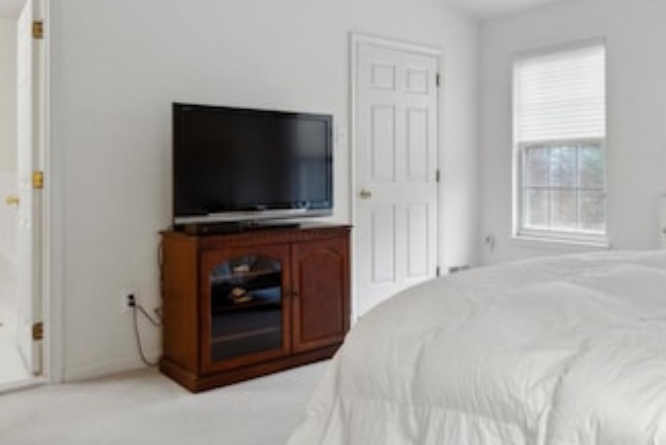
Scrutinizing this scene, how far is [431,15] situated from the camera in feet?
16.3

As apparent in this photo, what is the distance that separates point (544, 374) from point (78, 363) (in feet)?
9.77

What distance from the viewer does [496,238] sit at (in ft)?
17.3

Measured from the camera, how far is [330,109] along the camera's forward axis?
449 cm

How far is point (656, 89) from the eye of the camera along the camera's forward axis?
3979 millimetres

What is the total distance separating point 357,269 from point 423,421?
3100 mm

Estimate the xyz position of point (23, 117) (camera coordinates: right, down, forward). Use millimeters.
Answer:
(-1712, -612, 3942)

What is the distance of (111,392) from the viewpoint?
3.54m

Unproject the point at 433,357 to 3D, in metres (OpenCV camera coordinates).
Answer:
(0.26, 0.33, 1.61)

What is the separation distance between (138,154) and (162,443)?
1.64 meters

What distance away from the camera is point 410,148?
194 inches

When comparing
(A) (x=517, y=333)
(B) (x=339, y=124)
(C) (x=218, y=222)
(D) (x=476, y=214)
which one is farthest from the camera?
(D) (x=476, y=214)

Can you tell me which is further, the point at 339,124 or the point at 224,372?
the point at 339,124

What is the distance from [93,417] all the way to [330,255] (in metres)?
1.46

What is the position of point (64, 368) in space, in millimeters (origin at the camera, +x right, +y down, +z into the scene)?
(-1350, 733, 3704)

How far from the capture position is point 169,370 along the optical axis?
3.77 metres

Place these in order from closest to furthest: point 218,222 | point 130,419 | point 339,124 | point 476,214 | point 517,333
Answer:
point 517,333
point 130,419
point 218,222
point 339,124
point 476,214

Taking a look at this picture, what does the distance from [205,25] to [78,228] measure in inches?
53.7

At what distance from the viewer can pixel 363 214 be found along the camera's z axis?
4.71 metres

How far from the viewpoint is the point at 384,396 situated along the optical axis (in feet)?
5.65

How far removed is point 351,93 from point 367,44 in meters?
0.41

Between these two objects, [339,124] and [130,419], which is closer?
[130,419]

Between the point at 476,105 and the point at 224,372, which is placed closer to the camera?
the point at 224,372
